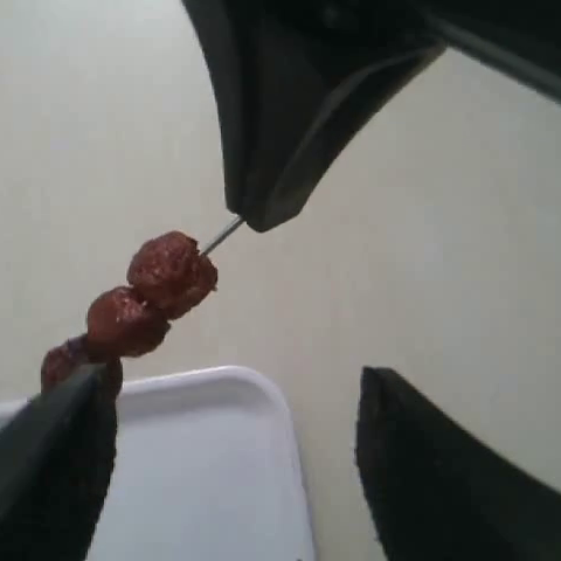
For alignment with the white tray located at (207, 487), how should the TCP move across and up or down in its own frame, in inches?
left 0.6 inches / down 5.5 inches
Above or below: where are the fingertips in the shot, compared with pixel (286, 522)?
above
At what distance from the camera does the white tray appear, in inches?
11.4 inches
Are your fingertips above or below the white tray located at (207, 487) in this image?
above
